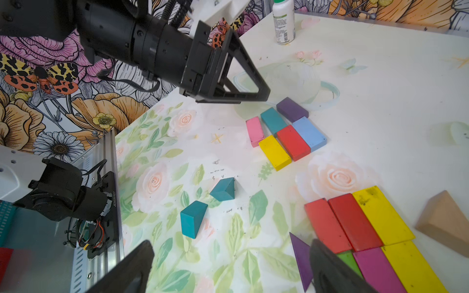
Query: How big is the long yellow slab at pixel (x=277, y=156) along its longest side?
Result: 6.1 cm
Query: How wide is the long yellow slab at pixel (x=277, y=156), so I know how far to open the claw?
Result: 3.1 cm
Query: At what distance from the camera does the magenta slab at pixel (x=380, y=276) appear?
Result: 17.0 cm
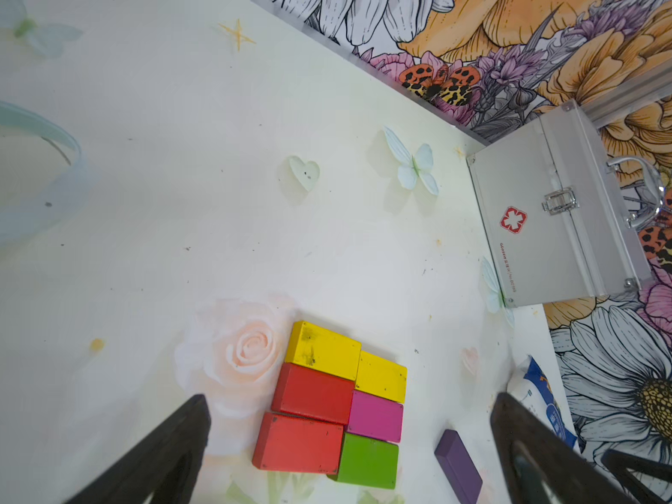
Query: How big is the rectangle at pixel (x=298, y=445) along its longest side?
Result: 6.2 cm
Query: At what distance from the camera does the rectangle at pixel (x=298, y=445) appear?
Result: 19.8 cm
